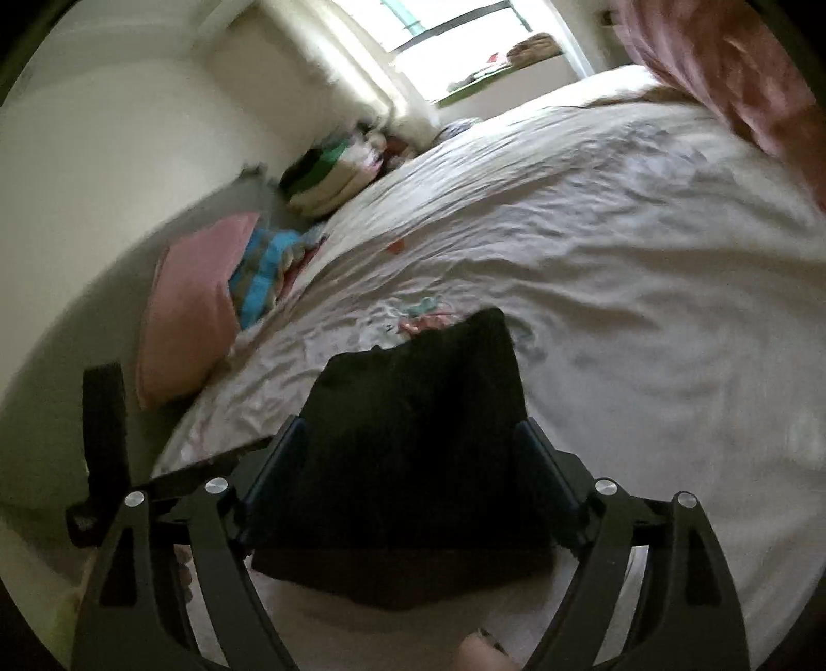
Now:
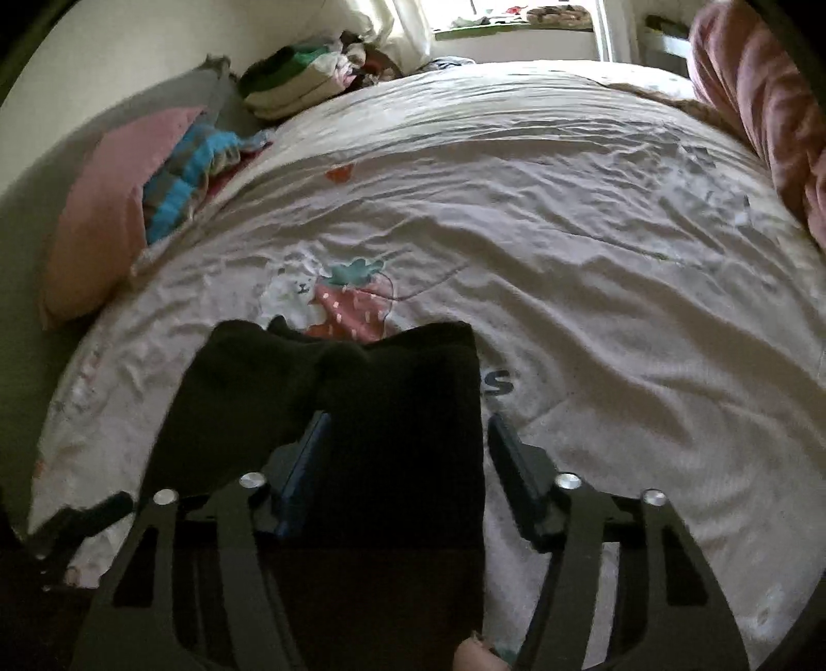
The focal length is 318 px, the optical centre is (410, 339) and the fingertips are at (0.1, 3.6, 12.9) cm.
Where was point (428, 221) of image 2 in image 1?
[466, 262]
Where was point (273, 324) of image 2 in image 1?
[373, 348]
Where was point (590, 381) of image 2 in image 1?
[584, 319]
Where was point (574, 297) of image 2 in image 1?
[565, 274]
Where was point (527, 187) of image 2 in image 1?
[529, 218]
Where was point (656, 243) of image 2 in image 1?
[620, 221]
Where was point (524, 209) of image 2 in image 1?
[527, 234]
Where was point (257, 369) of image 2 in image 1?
[367, 367]
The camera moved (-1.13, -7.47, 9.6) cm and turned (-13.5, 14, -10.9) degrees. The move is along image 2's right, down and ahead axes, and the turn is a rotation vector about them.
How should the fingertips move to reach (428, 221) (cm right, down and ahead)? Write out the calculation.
Match in image 1: (466, 262)
Lens distortion: too large to triangulate
Depth by eye ~ 26.5 cm
Right of the camera ~ 1.6 cm
Down from the camera ~ -10.3 cm
Offset = (right, down, depth) - fingertips = (1.6, -10.3, 26.5) - (0.1, 3.6, 12.9) = (1.5, -13.9, 13.6) cm
Would closing now pinch that exact spot? no
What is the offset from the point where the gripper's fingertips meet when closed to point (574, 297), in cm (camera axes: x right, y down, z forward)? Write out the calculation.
Match in image 1: (565, 274)
Lens distortion: too large to triangulate
Depth by eye ~ 17.9 cm
Right of the camera ~ 10.3 cm
Down from the camera ~ -2.7 cm
Offset = (right, down, depth) - fingertips = (10.3, -2.7, 17.9) - (0.1, 3.6, 12.9) = (10.2, -6.3, 5.0) cm
Would closing now pinch that exact spot? no
